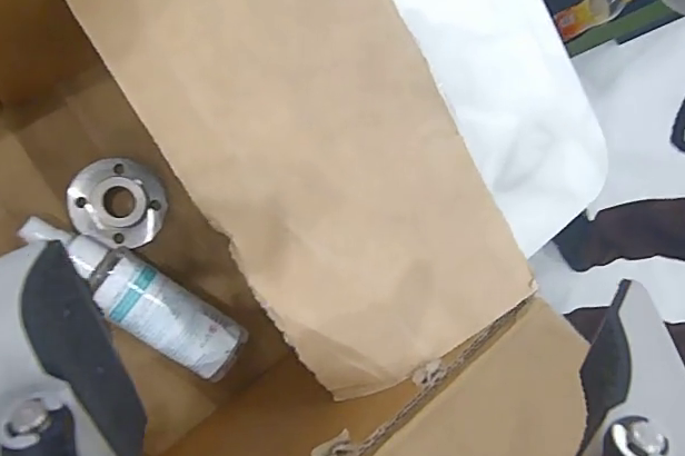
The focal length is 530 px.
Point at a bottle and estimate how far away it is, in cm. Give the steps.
Position in the image: (131, 290)
Edges: (25, 223), (232, 361)
Apparent size = sqrt((232 - 25)^2 + (361 - 223)^2) = 249 px
Real size ≈ 14.2 cm
Depth = focal length * real size / apparent size = 530 * 14.2 / 249 = 30.2 cm
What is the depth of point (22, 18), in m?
0.22
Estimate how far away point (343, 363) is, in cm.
24.5
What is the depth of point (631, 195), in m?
1.39
